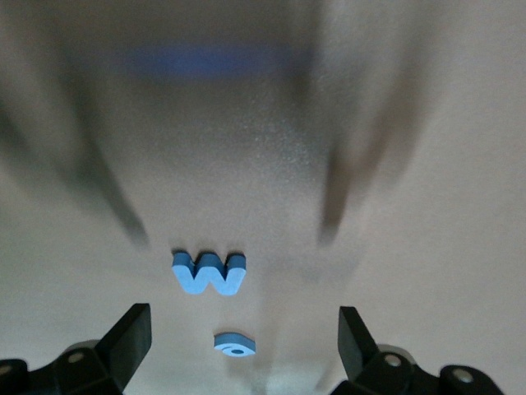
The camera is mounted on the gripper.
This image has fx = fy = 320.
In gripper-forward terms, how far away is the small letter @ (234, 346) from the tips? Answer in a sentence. The fingertips would draw even with the small letter @ (234, 346) after a forward move of 8.1 cm.
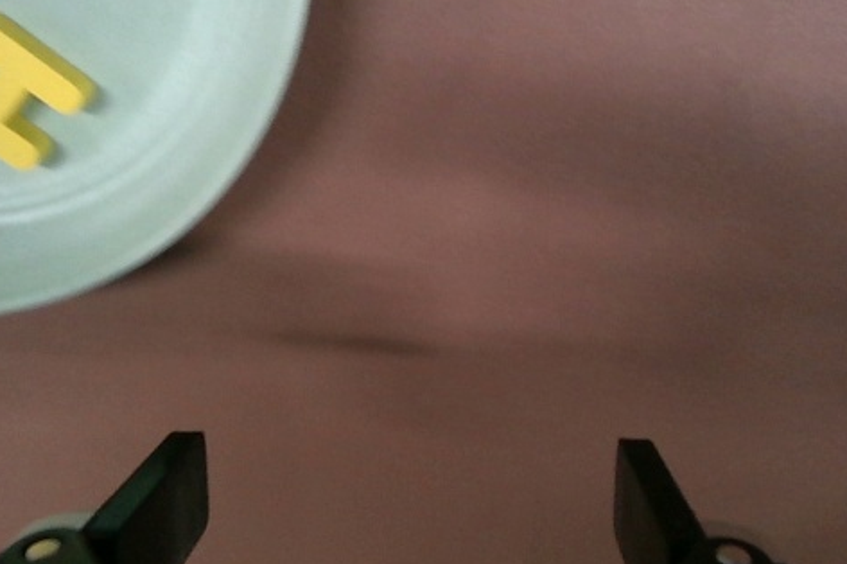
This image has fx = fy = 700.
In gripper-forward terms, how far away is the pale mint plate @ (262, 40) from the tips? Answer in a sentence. The fingertips would draw even with the pale mint plate @ (262, 40) after a forward move of 1.1 cm.
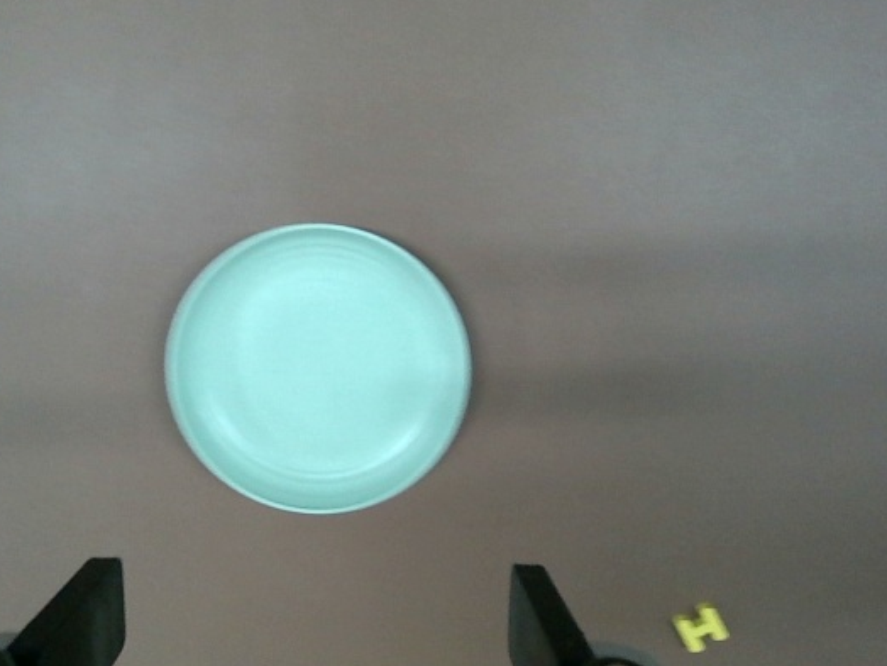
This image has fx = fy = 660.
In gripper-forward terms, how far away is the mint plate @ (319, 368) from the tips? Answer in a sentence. The fingertips would draw even with the mint plate @ (319, 368) after a forward move of 29.9 cm.
